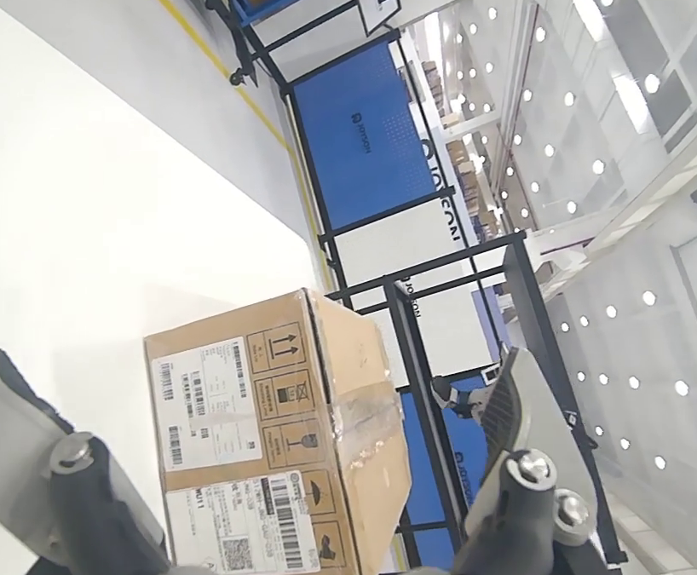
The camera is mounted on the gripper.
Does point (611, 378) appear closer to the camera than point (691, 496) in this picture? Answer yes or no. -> no
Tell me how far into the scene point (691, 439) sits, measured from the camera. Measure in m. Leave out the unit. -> 4.97
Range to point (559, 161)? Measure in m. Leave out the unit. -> 5.90
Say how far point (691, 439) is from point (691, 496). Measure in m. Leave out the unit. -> 0.74
